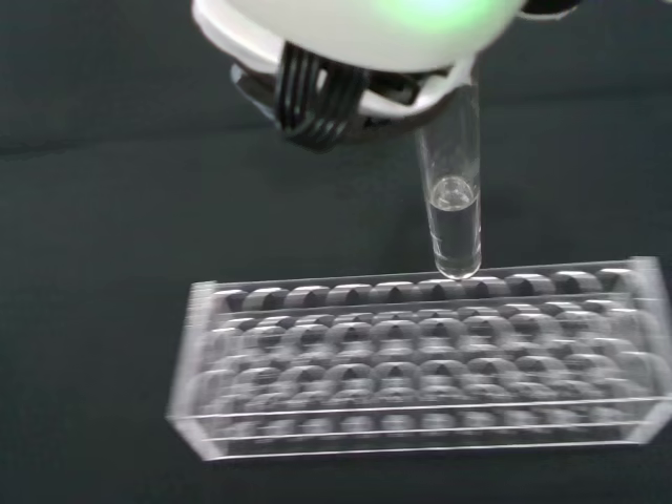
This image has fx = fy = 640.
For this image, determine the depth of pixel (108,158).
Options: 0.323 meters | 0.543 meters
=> 0.543 meters
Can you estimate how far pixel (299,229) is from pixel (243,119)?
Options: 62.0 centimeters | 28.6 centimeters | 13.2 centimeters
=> 13.2 centimeters
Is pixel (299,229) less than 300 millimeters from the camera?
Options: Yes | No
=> No
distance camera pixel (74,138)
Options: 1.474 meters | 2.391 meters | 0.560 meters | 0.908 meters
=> 0.560 meters
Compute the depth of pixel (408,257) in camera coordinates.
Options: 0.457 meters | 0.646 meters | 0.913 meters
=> 0.457 meters
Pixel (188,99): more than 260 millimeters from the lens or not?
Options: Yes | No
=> Yes
